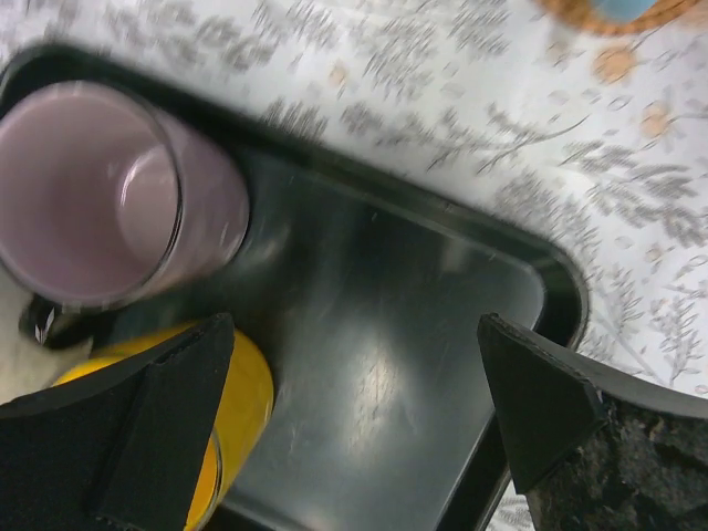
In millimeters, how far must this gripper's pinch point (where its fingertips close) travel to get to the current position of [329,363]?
112

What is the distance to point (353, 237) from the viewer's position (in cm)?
24.6

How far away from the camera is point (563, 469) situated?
89 millimetres

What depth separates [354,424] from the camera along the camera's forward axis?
25.5 cm

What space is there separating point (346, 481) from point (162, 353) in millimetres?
192

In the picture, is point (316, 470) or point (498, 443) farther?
point (316, 470)

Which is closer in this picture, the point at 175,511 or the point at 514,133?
the point at 175,511

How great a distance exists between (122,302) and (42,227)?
0.061 metres

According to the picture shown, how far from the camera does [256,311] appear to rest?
256 mm

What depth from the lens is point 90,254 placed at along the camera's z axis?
21.3 centimetres

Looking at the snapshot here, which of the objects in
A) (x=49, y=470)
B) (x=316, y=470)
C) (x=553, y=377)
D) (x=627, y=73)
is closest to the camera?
(x=49, y=470)

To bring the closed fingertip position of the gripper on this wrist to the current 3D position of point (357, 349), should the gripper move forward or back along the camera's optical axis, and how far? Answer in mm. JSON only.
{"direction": "forward", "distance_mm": 102}

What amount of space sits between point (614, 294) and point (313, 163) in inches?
6.98

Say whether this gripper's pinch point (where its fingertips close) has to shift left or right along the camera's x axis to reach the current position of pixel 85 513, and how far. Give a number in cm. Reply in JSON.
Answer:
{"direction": "left", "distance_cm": 4.6}

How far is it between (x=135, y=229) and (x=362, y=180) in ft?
0.463

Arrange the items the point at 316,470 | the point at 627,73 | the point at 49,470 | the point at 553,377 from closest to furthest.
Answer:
the point at 49,470 → the point at 553,377 → the point at 627,73 → the point at 316,470

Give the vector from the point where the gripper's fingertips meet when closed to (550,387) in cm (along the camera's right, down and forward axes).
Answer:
(4.3, 0.7, -5.4)

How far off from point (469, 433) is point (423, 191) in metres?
0.140

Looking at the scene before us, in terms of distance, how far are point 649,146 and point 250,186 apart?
217 mm

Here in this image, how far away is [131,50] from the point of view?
25.1 cm

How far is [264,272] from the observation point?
0.831 ft

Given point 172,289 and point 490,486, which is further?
point 172,289

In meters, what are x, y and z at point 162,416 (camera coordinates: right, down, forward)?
(-0.044, 0.033, 0.097)

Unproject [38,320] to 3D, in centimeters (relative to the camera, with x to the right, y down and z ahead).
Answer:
(-14.1, 2.2, 18.9)

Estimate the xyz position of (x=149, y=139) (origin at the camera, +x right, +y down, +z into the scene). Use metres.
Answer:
(-0.115, -0.072, 0.238)

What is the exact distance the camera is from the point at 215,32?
24.4cm

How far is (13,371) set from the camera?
0.201 meters
